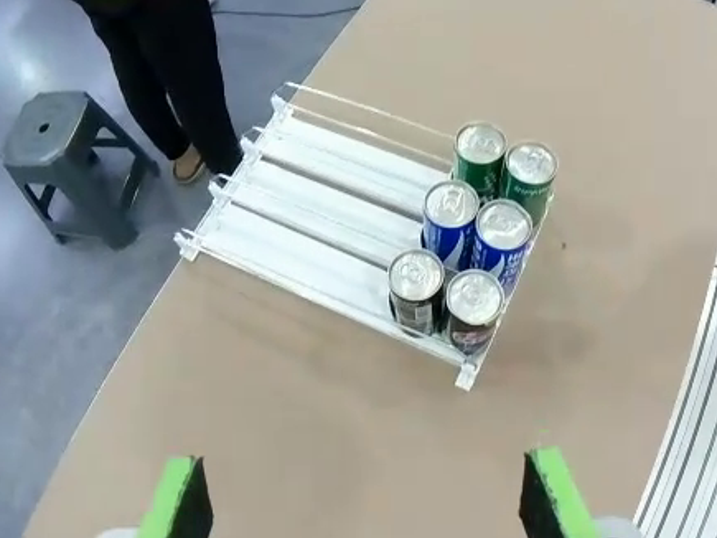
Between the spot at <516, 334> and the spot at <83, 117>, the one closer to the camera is the spot at <516, 334>.
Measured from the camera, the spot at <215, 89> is 1.36 m away.
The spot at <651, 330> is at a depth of 0.61 m.
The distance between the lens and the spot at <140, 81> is 1.43 m.
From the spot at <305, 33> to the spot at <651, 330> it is 1.83 m.
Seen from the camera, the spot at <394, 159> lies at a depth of 0.73 m.
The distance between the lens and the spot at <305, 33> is 2.09 m.
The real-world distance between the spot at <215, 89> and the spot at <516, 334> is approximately 1.03 m.
